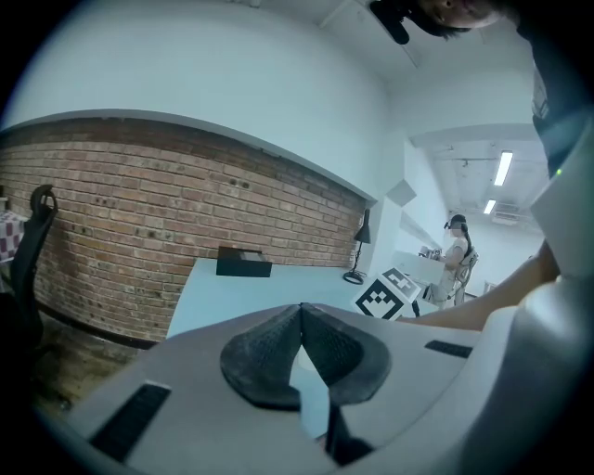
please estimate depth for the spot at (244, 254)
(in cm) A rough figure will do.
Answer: 69
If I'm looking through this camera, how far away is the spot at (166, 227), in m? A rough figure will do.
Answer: 0.57
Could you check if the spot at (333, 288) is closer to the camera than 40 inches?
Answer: yes
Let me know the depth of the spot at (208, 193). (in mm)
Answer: 652
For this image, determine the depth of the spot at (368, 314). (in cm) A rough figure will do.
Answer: 18
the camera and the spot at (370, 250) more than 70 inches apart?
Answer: no
